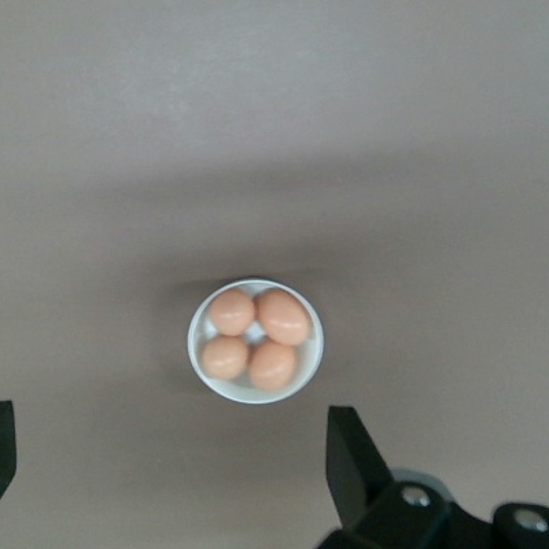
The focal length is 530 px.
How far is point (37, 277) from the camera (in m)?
0.52
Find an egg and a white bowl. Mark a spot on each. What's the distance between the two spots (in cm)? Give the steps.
Egg: pixel (282, 314), depth ~ 47.4 cm
White bowl: pixel (236, 390), depth ~ 49.3 cm
Offset in the image plane ~ 8.4 cm
Depth offset = 49.3 - 47.4 = 1.9 cm
Straight-line distance = sqrt(offset in the image plane**2 + depth offset**2) = sqrt(8.4**2 + 1.9**2) = 8.6 cm
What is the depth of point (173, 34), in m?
0.48
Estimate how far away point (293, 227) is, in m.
0.50
